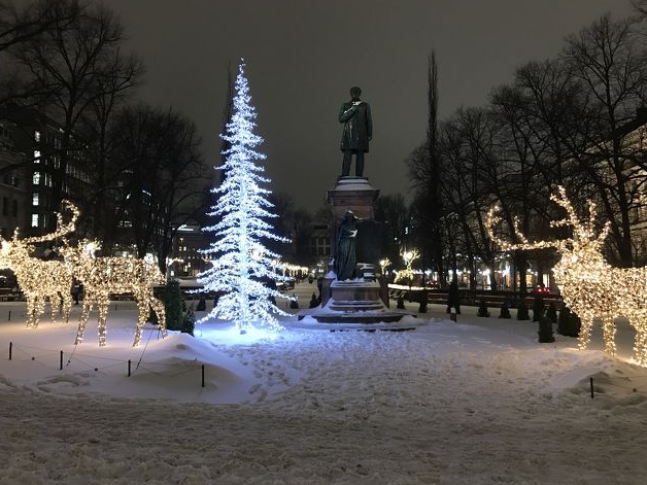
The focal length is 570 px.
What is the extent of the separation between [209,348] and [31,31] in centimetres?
1721

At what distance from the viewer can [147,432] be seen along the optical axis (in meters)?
7.35

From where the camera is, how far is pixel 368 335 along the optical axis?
62.3ft

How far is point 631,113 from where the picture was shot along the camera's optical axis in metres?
27.9

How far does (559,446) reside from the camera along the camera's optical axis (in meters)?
7.22

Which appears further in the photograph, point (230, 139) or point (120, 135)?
point (120, 135)

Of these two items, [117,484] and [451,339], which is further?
[451,339]

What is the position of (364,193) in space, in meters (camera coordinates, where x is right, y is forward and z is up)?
(1.68, 23.32, 2.04)

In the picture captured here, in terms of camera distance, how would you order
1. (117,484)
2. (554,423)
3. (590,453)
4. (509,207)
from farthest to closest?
(509,207), (554,423), (590,453), (117,484)

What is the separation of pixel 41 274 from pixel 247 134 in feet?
28.4

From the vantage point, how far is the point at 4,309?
30.2 meters

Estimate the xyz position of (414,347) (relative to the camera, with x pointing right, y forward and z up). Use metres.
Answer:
(2.62, 16.28, -3.02)

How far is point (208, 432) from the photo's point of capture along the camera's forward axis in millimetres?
7533

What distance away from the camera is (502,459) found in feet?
21.3

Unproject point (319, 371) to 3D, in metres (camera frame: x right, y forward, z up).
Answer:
(-0.08, 12.69, -2.88)

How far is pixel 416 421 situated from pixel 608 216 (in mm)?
23979

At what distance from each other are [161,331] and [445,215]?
3420cm

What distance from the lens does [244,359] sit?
45.8 feet

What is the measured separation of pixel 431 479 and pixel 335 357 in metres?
8.79

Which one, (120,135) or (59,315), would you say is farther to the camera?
(120,135)

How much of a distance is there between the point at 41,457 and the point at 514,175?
124 feet

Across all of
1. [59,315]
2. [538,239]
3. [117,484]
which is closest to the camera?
[117,484]

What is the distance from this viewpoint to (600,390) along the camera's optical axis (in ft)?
33.4
